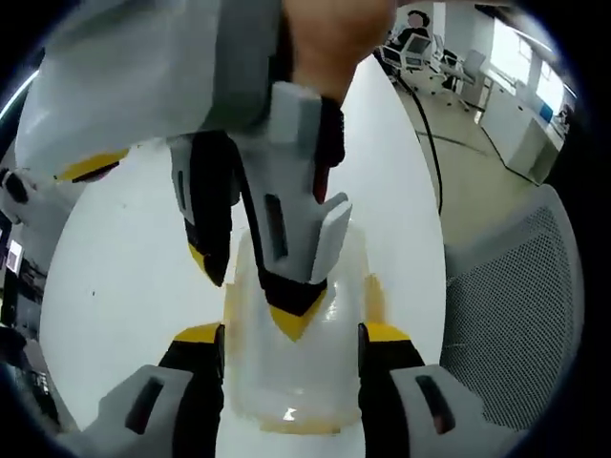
Input: Report the depth value at the yellow latch at 374,298.
Output: approximately 7.9 inches
Input: Is it the spot at pixel 154,339 or the spot at pixel 288,135 that's closer to the camera?
Output: the spot at pixel 288,135
Input: Of the spot at pixel 313,197 and the spot at pixel 297,347, which is a longer way from the camera?
Output: the spot at pixel 297,347
Input: Tell me how far into the scene the spot at pixel 318,185 sits, measured from the camera.
Output: approximately 2.5 inches
Input: How far away does the spot at pixel 452,218 sit from the point where this was shot?
Output: approximately 41.2 inches
Input: Distance between the spot at pixel 276,344 and the yellow latch at 374,298 please
Output: approximately 4.6 inches
Input: Estimate the distance from the camera to the spot at pixel 276,344.
Output: approximately 7.5 inches
